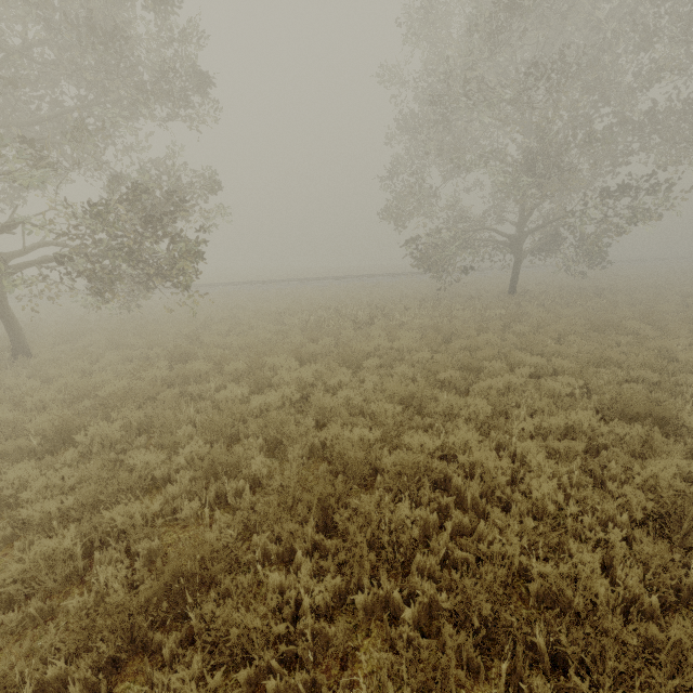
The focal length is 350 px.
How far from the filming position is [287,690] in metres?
2.73

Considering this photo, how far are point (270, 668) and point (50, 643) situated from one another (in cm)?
194

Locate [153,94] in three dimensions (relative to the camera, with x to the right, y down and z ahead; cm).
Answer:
(-590, -769, 1058)

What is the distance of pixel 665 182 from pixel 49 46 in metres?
21.6

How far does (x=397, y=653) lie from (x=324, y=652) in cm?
65

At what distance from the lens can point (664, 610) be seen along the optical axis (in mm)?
3316

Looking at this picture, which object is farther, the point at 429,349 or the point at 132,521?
the point at 429,349

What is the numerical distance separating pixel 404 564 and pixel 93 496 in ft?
13.1

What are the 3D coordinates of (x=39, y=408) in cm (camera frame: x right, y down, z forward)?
(-647, 131, 730)

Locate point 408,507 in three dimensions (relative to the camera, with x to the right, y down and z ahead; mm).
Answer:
(767, 1981, 4270)

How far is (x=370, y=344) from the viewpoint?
10.7 metres

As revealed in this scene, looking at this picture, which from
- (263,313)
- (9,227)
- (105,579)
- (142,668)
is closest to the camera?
(142,668)

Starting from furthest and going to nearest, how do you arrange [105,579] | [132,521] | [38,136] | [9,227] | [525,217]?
[525,217]
[38,136]
[9,227]
[132,521]
[105,579]

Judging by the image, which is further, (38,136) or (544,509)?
(38,136)

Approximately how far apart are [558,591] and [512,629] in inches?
30.3

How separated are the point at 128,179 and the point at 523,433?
38.3 feet

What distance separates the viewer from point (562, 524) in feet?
14.3

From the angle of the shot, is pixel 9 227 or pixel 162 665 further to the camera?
pixel 9 227

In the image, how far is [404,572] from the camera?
12.5ft

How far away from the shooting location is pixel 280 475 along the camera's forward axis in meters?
5.02

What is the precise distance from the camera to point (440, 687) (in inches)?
102

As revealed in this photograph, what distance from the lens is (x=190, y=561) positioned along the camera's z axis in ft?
10.6

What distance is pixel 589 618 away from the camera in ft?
9.65
